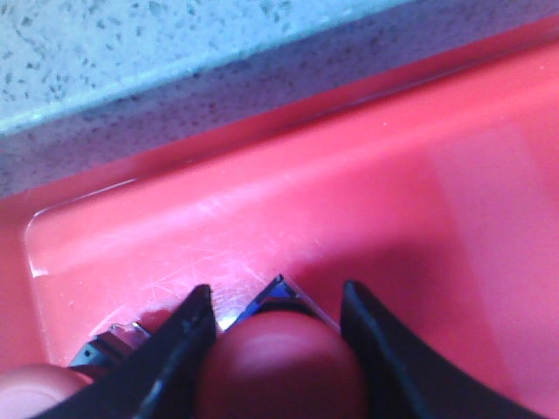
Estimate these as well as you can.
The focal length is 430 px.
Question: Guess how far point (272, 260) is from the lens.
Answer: 7.1 in

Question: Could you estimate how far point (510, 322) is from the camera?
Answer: 6.7 in

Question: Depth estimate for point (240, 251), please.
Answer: 7.2 in

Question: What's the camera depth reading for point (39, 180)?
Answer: 5.4 in

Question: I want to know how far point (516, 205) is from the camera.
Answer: 7.0 in

